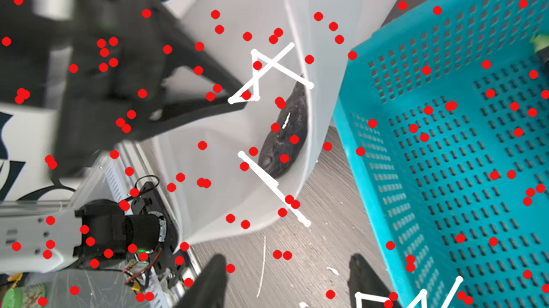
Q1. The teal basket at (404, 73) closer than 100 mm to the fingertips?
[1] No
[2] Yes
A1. 1

